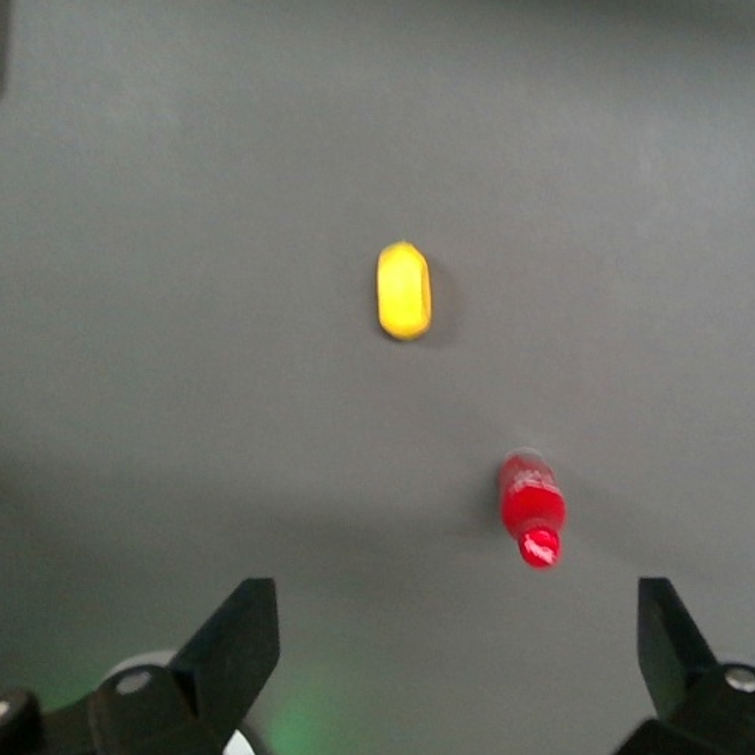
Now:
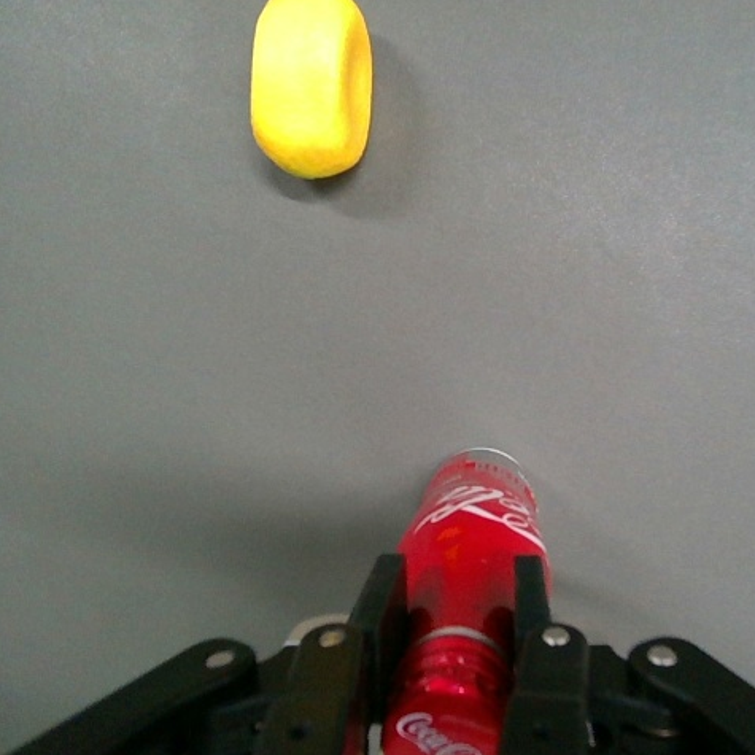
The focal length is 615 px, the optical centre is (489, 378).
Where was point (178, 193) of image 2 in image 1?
[336, 346]
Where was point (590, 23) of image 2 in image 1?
[534, 230]
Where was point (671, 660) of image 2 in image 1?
on the gripper
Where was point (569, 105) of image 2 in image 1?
[529, 273]
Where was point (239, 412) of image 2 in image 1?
[383, 451]
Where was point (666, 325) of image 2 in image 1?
[594, 376]
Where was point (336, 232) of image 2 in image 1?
[420, 355]
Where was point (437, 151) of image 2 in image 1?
[465, 306]
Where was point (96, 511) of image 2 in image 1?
[317, 511]
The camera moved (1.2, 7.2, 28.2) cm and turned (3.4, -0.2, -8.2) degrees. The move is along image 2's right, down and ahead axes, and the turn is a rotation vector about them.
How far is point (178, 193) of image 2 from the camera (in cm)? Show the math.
Match in image 1: (336, 346)
Lens distortion: small
Corrected for the turn = (336, 346) rotated by (-3.4, 0.2, 8.2) degrees = (342, 361)
Parallax in y = 361 − 193 = 168 px
Pixels from centre = 361 − 378 = -17 px
Depth = (focal length × move down − pixels from centre × move ahead) ÷ parallax = (615 × 7.2 − (-17) × 28.2) ÷ 168 = (4428 − (-479.4)) ÷ 168 = 4907.4 ÷ 168 = 29.2 cm
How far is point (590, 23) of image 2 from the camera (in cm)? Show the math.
Match in image 1: (534, 230)
Lens distortion: small
Corrected for the turn = (534, 230) rotated by (-3.4, 0.2, 8.2) degrees = (553, 276)
Parallax in y = 276 − 23 = 253 px
Pixels from centre = 276 − 378 = -102 px
Depth = (focal length × move down − pixels from centre × move ahead) ÷ parallax = (615 × 7.2 − (-102) × 28.2) ÷ 253 = (4428 − (-2876.4)) ÷ 253 = 7304.4 ÷ 253 = 28.9 cm
